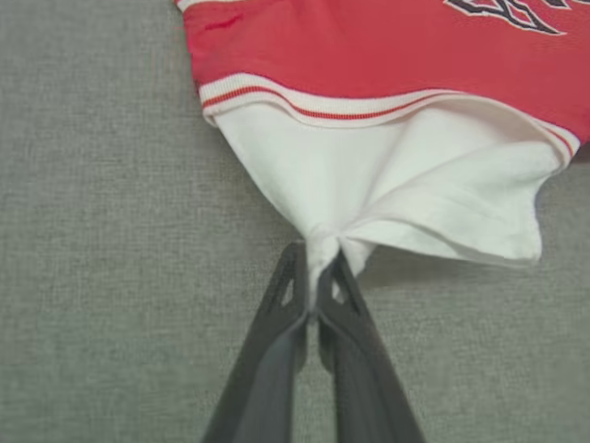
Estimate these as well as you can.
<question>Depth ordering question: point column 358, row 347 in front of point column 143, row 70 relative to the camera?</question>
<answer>Yes</answer>
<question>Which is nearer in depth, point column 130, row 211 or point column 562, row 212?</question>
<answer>point column 130, row 211</answer>
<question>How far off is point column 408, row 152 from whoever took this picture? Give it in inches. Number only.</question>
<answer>6.2</answer>
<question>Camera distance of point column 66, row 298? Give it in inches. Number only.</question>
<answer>5.5</answer>
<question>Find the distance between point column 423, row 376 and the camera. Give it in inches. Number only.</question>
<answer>5.9</answer>
